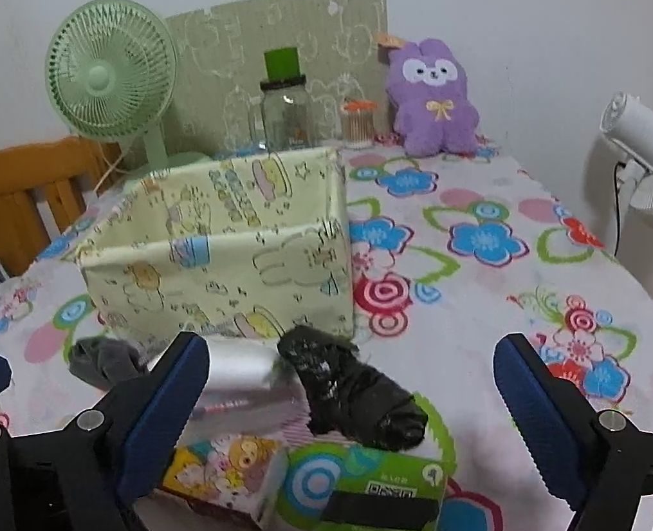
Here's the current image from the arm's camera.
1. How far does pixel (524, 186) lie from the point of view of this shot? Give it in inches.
17.9 in
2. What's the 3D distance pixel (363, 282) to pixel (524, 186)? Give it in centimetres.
27.3 cm
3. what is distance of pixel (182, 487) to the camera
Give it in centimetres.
17.5 cm
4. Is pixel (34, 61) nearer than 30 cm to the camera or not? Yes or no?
no
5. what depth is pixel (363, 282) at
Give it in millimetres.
342 mm
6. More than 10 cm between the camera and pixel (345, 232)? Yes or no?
yes
